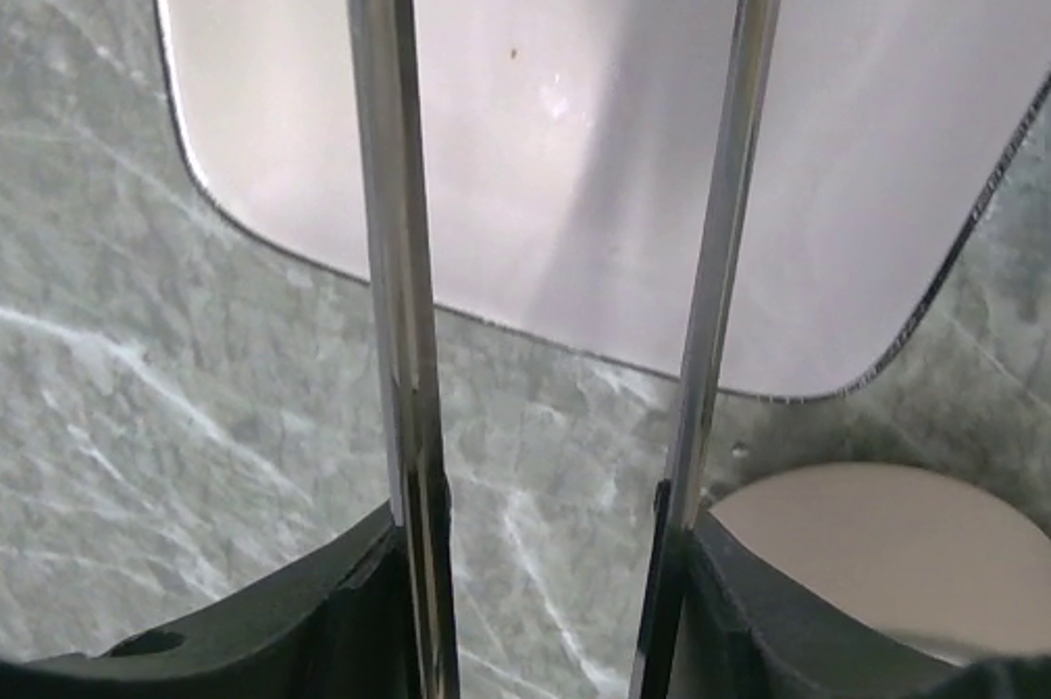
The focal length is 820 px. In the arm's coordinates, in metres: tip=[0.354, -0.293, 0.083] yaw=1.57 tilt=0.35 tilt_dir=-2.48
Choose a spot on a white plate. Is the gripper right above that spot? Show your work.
White plate: pixel (575, 15)
Where the gripper would land: (625, 317)
Offset right in the picture ≈ -0.009 m
Offset up in the picture ≈ 0.072 m
Picture right, in the arm's axes = (cos(yaw), sin(yaw)) = (cos(1.57), sin(1.57)) = (0.001, 1.000)
Picture up, in the arm's axes = (-sin(yaw), cos(yaw)) = (-1.000, 0.001)
Move = offset right × picture right + offset up × picture up = -0.009 × (0.001, 1.000) + 0.072 × (-1.000, 0.001) = (-0.072, -0.009) m
Goal = tip + move = (0.354, -0.293) + (-0.072, -0.009) = (0.282, -0.302) m
Distance to move = √((-0.072)² + (-0.009)²) = 0.073 m
Lined up (within 0.02 m)? 0.073 ≥ 0.02, so no
